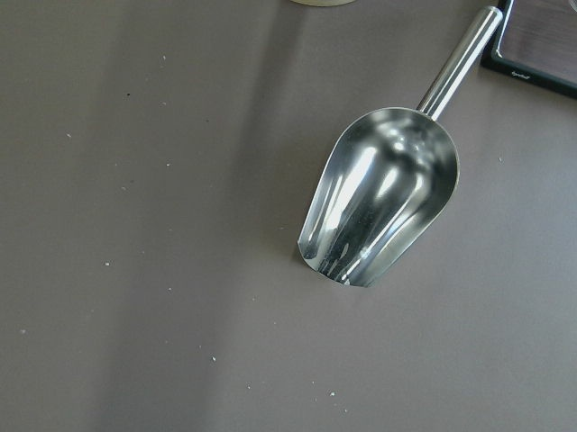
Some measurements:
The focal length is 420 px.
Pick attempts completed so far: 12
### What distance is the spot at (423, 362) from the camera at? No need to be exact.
~350 millimeters

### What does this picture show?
A shiny metal scoop lies on a grey-brown surface scattered with small specks, with parts of a dark-edged object and a pale round object visible at the edges of the view.

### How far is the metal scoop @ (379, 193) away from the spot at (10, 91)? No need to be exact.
~316 millimeters

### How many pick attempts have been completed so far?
12 pick attempts have been completed so far.

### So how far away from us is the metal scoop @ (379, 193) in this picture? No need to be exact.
~329 millimeters

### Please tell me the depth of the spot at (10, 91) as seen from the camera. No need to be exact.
~346 millimeters

